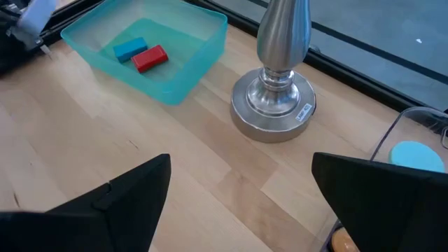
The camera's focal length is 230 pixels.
The light-blue plug block at (411, 155): which way does the red plug block at (152, 57) have to move to get there, right or left? Answer in JSON.
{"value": "right"}
Is it left or right that the blue block at (127, 50) needs to move in order to be horizontally centred in the image? Answer in JSON.
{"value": "right"}
Does sliding the light-blue plug block at (411, 155) across to the blue block at (127, 50) bring it closer to the camera or take it farther from the camera? Answer in JSON.
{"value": "farther"}
Suppose the light-blue plug block at (411, 155) doesn't move. Would the red plug block at (152, 57) have to travel farther from the camera or closer to the camera to reach it? Answer in JSON.
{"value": "closer"}
